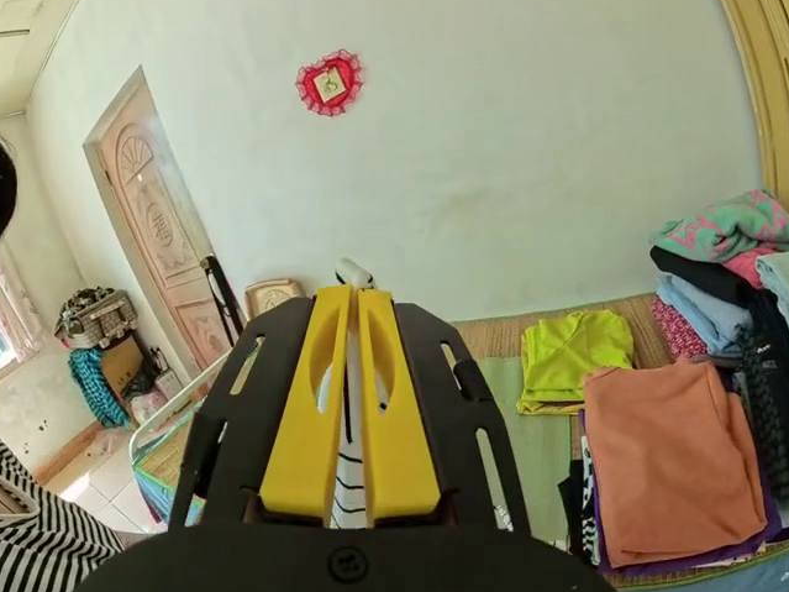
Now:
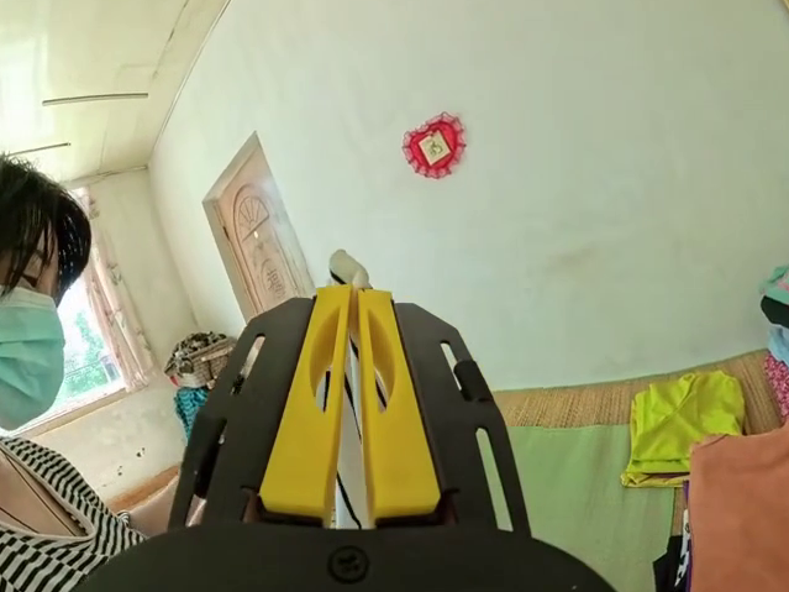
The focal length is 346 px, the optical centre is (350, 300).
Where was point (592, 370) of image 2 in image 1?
[482, 306]
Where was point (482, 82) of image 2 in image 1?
[384, 21]
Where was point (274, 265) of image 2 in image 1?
[160, 209]
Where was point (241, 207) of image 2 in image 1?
[124, 148]
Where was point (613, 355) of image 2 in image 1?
[502, 292]
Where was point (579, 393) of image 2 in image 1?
[471, 328]
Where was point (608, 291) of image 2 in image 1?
[498, 231]
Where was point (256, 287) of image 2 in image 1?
[142, 235]
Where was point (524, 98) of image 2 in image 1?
[426, 40]
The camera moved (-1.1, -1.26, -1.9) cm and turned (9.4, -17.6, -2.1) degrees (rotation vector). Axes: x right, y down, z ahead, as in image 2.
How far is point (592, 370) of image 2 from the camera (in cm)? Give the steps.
Same point in image 1: (482, 306)
Lens distortion: too large to triangulate
Estimated depth ≈ 115.7 cm
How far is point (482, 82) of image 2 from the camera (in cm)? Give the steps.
Same point in image 1: (384, 21)
Lens distortion: too large to triangulate
Estimated depth ≈ 110.7 cm
